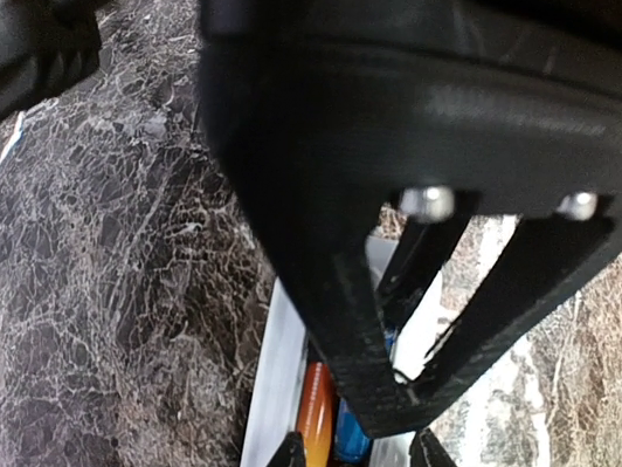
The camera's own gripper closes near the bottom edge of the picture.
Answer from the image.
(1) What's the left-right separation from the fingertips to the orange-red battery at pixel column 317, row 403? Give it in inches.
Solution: It's 0.4 in left.
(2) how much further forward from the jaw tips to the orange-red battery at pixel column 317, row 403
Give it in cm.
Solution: Roughly 1.1 cm ahead of the tips.
